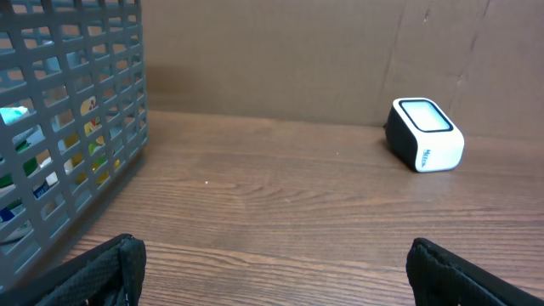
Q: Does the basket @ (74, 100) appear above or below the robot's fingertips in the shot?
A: above
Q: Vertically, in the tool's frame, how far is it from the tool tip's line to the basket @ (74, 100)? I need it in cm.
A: 0.7 cm up
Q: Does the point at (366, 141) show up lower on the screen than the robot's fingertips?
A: no
